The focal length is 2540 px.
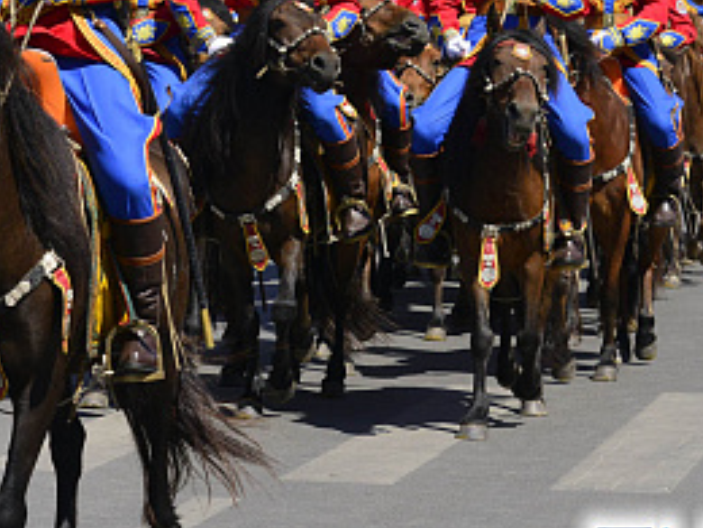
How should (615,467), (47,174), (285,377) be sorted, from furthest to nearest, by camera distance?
(285,377), (615,467), (47,174)

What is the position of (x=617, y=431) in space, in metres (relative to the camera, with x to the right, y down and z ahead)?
(1.28, 0.81, 12.37)

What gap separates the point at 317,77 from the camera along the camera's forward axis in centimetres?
1177

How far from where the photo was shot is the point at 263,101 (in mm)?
12552

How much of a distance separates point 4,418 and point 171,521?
412 centimetres

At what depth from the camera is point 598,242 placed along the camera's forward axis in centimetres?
1487

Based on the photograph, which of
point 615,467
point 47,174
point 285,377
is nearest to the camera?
point 47,174

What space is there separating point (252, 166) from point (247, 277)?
0.63m

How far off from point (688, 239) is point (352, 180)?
7.14 meters

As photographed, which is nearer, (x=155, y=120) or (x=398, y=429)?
(x=155, y=120)

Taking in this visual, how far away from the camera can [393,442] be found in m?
12.1

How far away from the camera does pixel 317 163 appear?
44.1 ft

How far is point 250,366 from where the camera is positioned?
13.2 meters

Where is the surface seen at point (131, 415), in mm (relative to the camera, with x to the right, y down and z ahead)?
(-752, 517, 8659)

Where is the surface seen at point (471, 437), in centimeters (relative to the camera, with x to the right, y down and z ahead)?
(57, 82, 1215)

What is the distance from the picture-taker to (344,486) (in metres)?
10.8

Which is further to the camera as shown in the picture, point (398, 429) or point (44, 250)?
point (398, 429)

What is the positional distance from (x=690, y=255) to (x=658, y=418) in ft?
27.1

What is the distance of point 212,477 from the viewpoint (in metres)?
11.3

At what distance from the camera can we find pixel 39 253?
25.1 feet

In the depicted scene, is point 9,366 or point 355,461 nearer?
point 9,366

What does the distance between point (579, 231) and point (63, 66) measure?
5199mm

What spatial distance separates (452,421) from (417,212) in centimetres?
148
